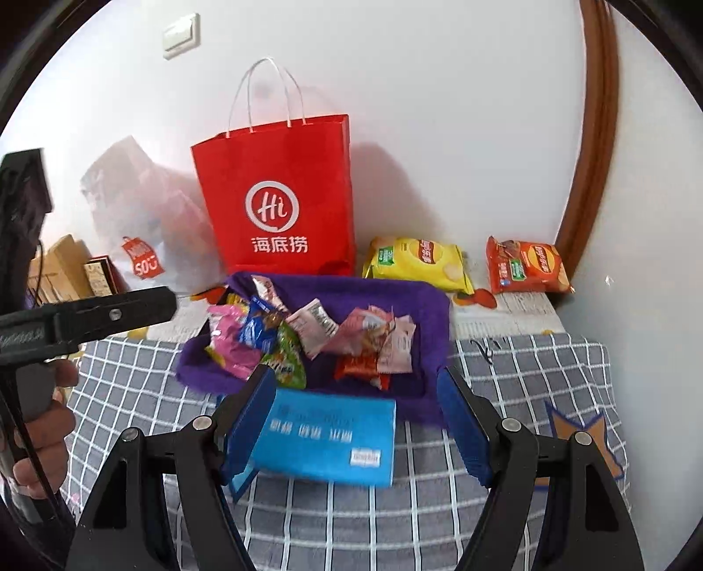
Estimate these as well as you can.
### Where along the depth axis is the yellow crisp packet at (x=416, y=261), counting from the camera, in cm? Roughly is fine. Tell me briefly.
Estimated at 46 centimeters.

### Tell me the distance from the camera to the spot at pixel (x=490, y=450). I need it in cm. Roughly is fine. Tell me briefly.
6 centimeters.

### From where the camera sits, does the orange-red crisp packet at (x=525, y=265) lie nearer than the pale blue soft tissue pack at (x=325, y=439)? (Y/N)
N

